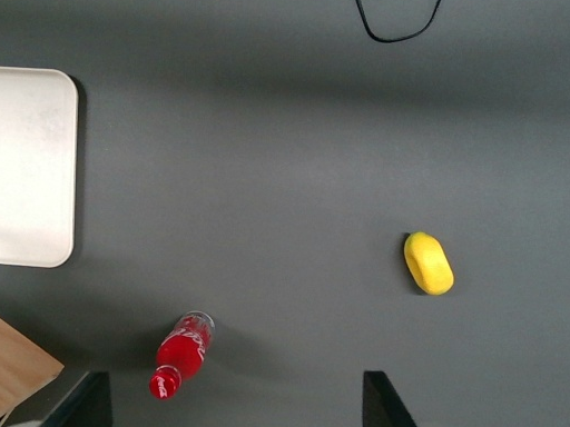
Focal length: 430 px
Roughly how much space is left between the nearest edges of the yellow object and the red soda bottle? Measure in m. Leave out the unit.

0.27

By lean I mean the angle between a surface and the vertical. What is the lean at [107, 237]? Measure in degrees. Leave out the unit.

90

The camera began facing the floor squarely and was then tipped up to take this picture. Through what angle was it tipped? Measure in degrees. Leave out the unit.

3

